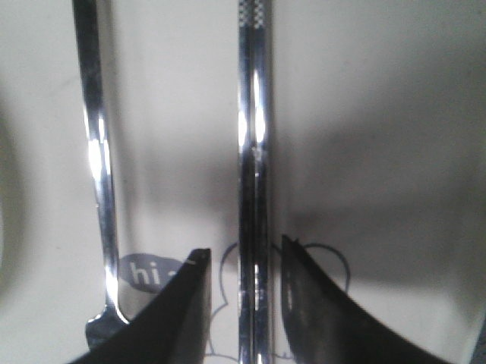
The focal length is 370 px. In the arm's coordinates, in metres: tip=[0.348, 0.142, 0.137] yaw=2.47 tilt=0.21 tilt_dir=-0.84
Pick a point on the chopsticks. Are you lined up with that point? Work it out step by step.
Chopsticks: at (254, 152)
Spot straight below the gripper: (258, 250)
Error right in the picture ≈ 0.000 m
Error up in the picture ≈ 0.036 m
Picture right, in the arm's axes = (cos(yaw), sin(yaw)) = (cos(2.47), sin(2.47)) = (-0.783, 0.622)
Picture up, in the arm's axes = (-sin(yaw), cos(yaw)) = (-0.622, -0.783)
Move = error right × picture right + error up × picture up = 0.000 × (-0.783, 0.622) + 0.036 × (-0.622, -0.783) = (-0.022, -0.028) m
New position = tip + move = (0.348, 0.142) + (-0.022, -0.028) = (0.326, 0.114) m
Length of the move = √((-0.022)² + (-0.028)²) = 0.036 m
Lined up (within 0.02 m)? 0.036 ≥ 0.02, so no
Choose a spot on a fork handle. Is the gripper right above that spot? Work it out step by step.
Fork handle: at (95, 152)
Spot straight below the gripper: (258, 250)
Error right in the picture ≈ -0.056 m
Error up in the picture ≈ 0.035 m
Picture right, in the arm's axes = (cos(yaw), sin(yaw)) = (cos(2.47), sin(2.47)) = (-0.783, 0.622)
Picture up, in the arm's axes = (-sin(yaw), cos(yaw)) = (-0.622, -0.783)
Move = error right × picture right + error up × picture up = -0.056 × (-0.783, 0.622) + 0.035 × (-0.622, -0.783) = (0.022, -0.062) m
New position = tip + move = (0.348, 0.142) + (0.022, -0.062) = (0.370, 0.080) m
Length of the move = √(0.022² + (-0.062)²) = 0.066 m
Lined up (within 0.02 m)? 0.066 ≥ 0.02, so no
